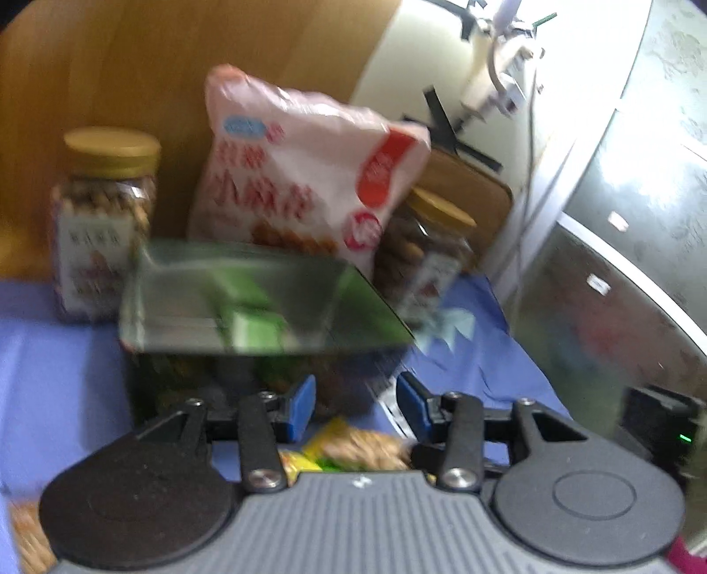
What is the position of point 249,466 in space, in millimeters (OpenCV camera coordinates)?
(-25, 35, 63)

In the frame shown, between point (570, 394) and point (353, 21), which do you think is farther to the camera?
point (570, 394)

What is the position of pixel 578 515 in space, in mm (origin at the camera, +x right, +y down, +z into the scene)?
(40, 39, 41)

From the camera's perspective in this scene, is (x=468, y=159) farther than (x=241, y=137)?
Yes

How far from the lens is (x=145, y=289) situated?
0.773ft

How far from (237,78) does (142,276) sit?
18.6 cm

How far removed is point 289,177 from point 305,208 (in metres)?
0.033

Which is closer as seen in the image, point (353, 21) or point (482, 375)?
point (353, 21)

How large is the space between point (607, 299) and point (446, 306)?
0.292m

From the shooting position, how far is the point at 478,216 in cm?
51.1

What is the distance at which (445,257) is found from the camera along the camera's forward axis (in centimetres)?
37.8

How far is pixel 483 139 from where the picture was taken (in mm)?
436

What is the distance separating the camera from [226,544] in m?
0.040

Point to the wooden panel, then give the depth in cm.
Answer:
[177, 66], 20.2 cm

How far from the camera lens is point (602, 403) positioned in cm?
44.3

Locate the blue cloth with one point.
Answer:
[58,353]

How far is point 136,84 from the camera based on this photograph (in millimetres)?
193

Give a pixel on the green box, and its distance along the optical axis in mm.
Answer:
[248, 309], 303 mm

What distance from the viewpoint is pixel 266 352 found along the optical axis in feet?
0.582

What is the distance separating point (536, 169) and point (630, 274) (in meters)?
0.268
